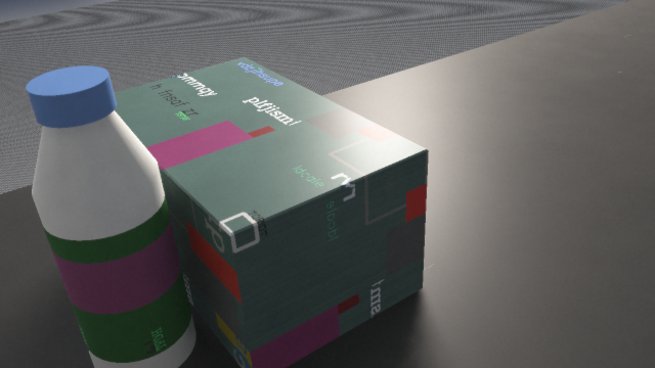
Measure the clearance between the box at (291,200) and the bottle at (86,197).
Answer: about 5 mm
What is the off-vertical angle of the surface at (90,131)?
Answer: about 22 degrees
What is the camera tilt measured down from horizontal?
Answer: about 31 degrees
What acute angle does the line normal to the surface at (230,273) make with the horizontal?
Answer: about 0 degrees
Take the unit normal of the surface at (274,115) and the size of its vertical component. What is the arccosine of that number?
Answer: about 0 degrees
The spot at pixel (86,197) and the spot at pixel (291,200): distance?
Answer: about 80 mm
